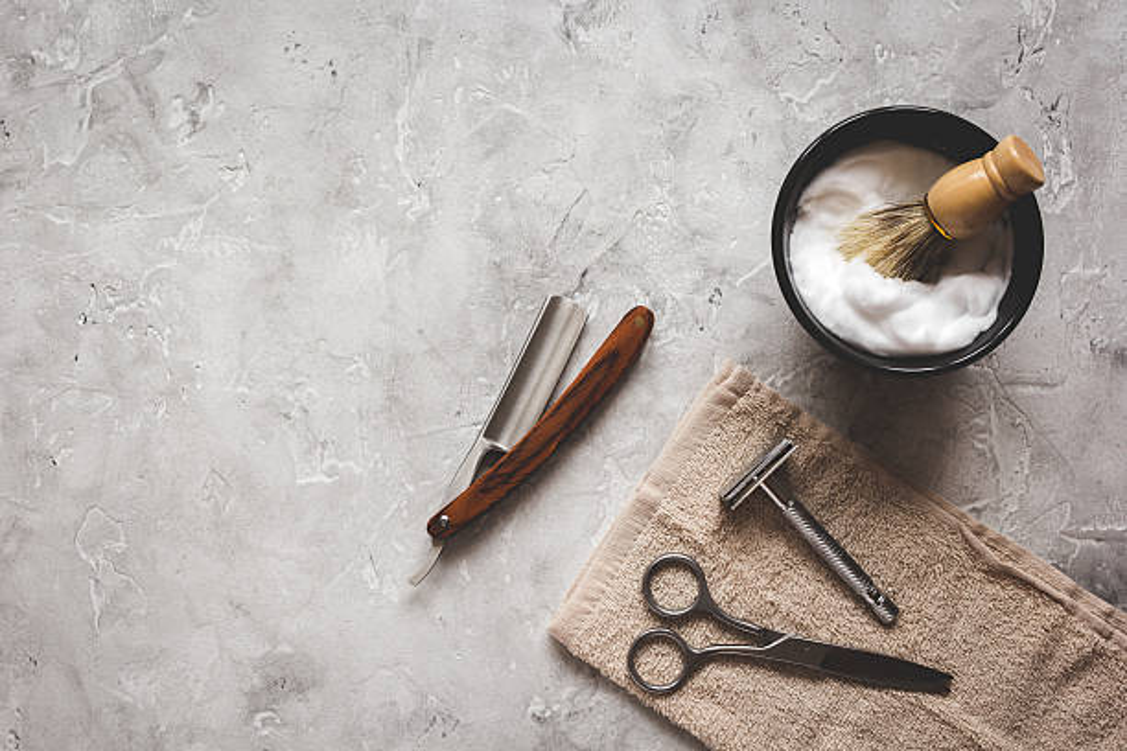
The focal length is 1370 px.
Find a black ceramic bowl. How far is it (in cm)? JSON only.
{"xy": [951, 148], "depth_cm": 60.0}
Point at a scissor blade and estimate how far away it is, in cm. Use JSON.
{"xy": [862, 665], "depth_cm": 63.8}
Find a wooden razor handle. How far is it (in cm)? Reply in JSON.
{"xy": [551, 426], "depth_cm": 65.0}
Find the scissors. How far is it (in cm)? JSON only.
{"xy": [766, 645], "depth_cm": 64.1}
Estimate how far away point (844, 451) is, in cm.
64.9
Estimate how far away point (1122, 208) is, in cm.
65.5
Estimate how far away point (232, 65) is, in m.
0.678
